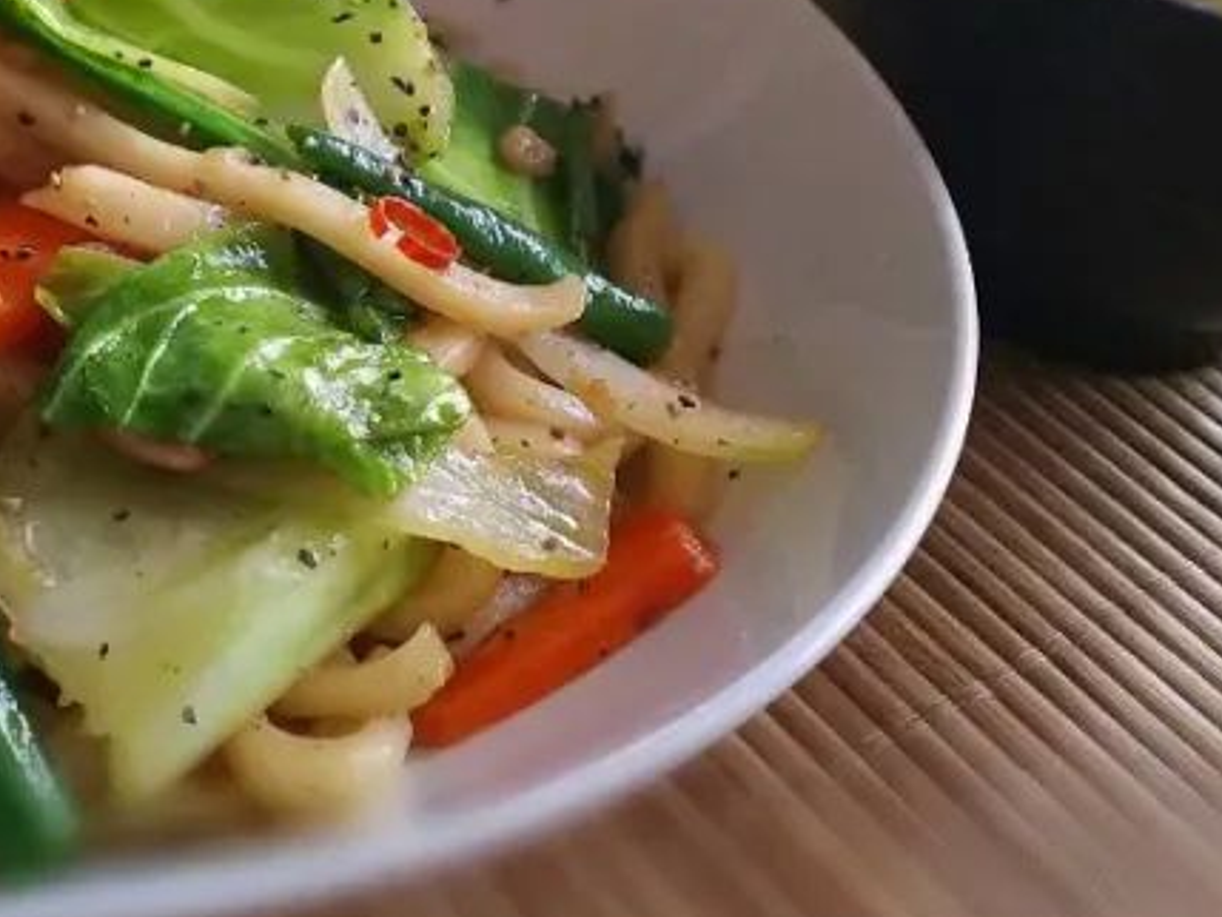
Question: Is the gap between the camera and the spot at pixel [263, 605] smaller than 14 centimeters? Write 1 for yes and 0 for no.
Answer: 0

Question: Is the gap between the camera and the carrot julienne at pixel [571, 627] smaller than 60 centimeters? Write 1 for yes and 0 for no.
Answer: 1

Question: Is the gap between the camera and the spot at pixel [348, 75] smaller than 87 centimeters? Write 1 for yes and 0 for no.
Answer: 1

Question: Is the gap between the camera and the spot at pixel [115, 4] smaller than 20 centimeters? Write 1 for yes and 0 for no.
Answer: 0

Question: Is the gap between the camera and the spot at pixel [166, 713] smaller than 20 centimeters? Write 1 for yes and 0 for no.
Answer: 0

